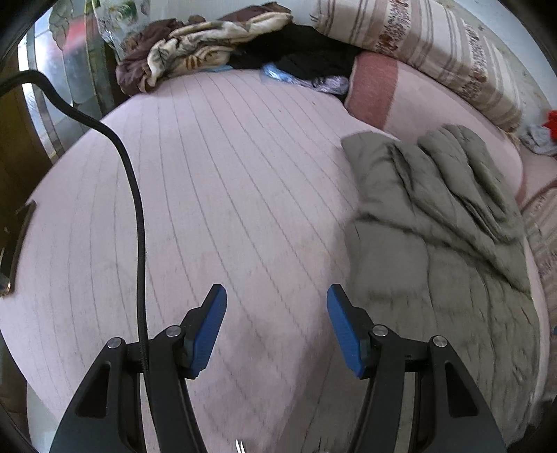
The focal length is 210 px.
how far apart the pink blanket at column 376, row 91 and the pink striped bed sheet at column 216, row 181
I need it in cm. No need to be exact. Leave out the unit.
47
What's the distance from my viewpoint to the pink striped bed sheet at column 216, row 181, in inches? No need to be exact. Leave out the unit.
10
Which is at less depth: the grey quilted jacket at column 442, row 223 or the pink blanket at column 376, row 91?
grey quilted jacket
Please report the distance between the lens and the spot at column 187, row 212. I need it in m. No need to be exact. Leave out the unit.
0.21
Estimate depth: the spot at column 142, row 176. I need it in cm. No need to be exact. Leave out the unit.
23
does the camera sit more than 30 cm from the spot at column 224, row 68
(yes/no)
Yes.
